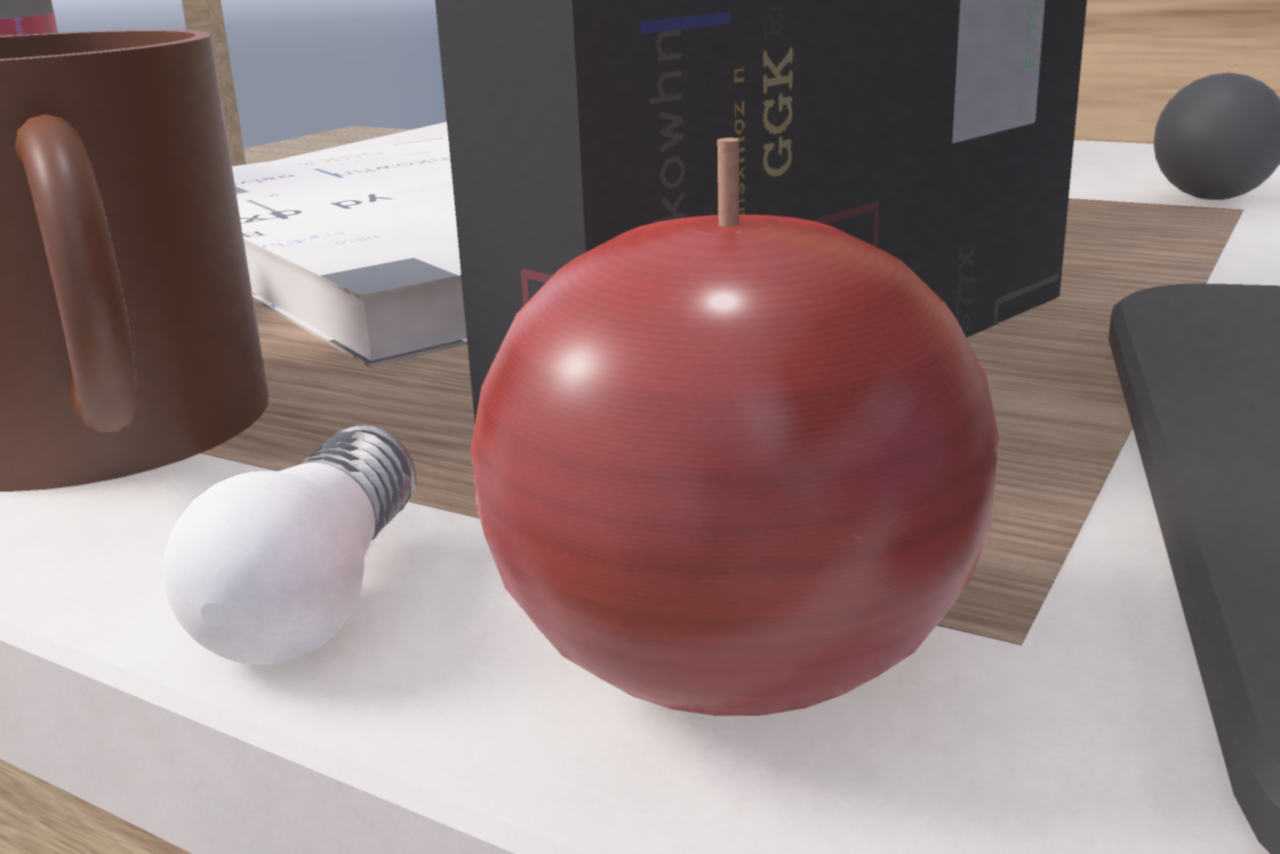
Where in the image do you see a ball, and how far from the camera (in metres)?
(1219, 136), 0.409 metres

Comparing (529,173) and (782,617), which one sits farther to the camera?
(529,173)

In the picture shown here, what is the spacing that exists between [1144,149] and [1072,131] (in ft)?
0.81

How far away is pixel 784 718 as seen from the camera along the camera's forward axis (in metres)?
0.16

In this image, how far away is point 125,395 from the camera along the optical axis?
0.21 meters

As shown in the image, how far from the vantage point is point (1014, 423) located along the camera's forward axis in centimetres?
25.1

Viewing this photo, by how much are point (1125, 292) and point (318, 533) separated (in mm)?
246

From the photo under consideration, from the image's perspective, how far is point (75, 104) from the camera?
0.717 ft

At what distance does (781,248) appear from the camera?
14.3 centimetres

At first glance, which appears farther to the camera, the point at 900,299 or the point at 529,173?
the point at 529,173

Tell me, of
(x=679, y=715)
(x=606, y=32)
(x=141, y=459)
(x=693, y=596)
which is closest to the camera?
(x=693, y=596)

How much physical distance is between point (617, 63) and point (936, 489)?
100 mm

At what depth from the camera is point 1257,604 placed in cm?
16.4

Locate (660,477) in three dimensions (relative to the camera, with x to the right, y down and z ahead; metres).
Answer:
(0.002, 0.005, 0.130)

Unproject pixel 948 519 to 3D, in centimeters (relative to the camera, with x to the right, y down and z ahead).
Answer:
(3.4, 1.0, 13.8)

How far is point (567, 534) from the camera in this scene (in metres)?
0.14

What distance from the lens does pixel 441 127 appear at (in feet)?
2.21

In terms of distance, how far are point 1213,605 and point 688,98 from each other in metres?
0.12

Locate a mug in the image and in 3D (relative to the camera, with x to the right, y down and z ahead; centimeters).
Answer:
(160,253), at (-9.2, -3.3, 23.6)
